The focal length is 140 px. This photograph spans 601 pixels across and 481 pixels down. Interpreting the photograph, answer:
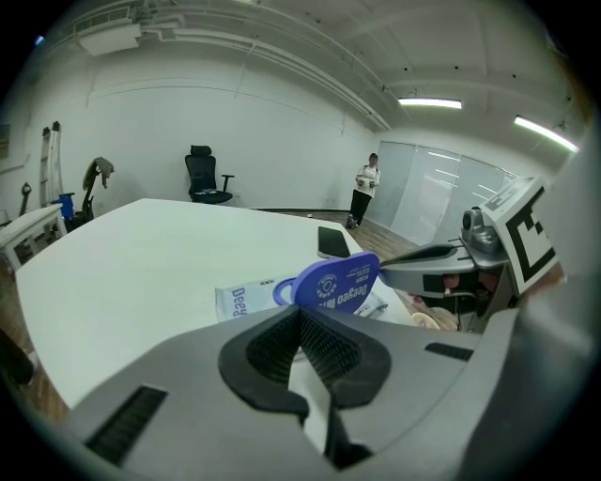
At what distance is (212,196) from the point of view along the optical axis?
1.766 metres

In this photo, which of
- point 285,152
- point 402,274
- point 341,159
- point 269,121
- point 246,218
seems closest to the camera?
point 402,274

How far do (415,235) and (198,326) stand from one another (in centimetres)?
411.0

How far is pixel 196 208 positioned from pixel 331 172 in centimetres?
338.1

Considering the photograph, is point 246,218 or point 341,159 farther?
point 341,159

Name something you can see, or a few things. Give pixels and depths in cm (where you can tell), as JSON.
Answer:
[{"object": "lid", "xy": [338, 283]}, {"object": "person", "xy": [363, 189], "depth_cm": 255.5}, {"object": "office chair", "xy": [205, 178], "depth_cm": 180.3}, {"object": "pack", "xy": [246, 300], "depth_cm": 15.5}]

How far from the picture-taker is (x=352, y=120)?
2.783 meters

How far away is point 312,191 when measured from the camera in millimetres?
3209

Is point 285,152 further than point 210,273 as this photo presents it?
Yes

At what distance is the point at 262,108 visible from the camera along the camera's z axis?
1841mm

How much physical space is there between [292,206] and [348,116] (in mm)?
2610

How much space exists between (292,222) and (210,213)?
0.883ft

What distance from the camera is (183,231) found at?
28.3cm

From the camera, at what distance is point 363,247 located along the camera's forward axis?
7.362 ft

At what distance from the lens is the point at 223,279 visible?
0.629 ft

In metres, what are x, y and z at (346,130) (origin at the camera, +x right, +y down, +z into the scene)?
(1.156, -2.606, 2.846)

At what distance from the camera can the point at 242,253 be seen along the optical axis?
0.260 meters

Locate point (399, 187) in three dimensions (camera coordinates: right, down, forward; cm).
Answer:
(263.4, -132.0, 314.7)
